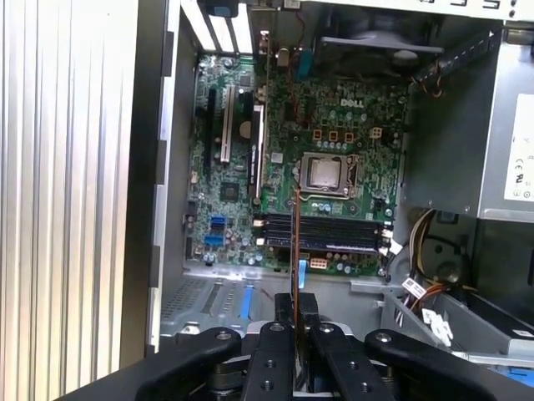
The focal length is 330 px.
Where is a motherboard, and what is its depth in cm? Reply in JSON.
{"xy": [335, 141], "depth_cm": 38.4}
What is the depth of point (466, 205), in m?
0.264
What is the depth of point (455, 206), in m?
0.278
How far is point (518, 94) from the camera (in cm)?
24.1
